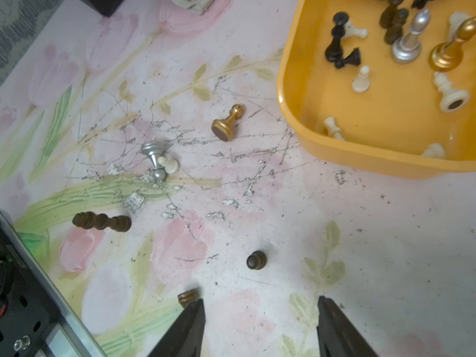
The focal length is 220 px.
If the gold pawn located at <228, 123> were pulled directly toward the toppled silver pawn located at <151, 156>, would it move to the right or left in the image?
left
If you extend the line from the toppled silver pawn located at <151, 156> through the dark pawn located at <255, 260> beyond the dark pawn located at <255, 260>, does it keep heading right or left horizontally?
right
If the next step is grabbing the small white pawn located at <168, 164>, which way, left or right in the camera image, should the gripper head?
left
